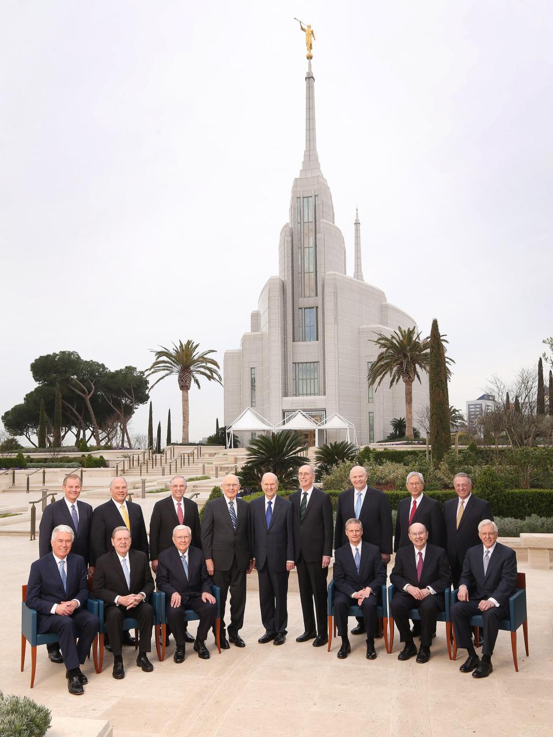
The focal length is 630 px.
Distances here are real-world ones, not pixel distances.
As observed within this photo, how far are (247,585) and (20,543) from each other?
6448mm

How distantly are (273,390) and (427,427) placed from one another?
12582mm

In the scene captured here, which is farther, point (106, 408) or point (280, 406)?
point (106, 408)

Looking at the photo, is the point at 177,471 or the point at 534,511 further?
the point at 177,471

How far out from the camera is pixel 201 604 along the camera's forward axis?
6090 mm

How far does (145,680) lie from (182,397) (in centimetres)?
4440

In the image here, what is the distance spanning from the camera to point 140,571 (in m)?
5.97

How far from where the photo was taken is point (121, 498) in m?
6.31

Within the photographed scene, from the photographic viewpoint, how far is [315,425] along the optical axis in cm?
4169

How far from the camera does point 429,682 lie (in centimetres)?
521

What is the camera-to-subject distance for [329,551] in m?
6.53

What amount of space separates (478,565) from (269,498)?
2.15 metres

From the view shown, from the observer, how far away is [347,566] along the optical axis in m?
6.22

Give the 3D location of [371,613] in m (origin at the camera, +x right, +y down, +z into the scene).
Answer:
(0.89, 2.30, 5.90)

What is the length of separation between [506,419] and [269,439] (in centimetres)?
1507

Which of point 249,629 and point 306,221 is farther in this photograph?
point 306,221

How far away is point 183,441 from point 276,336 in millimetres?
11676

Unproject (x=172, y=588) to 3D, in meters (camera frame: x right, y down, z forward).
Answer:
(-1.01, 2.14, 6.10)

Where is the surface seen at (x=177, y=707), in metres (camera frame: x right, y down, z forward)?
(-0.75, 2.57, 4.77)

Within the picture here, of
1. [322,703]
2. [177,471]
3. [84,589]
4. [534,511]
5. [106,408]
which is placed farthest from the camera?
[106,408]

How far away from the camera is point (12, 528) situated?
46.5 feet

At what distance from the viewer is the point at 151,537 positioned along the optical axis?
665 cm

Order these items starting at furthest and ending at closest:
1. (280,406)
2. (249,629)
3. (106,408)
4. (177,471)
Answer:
(106,408) → (280,406) → (177,471) → (249,629)
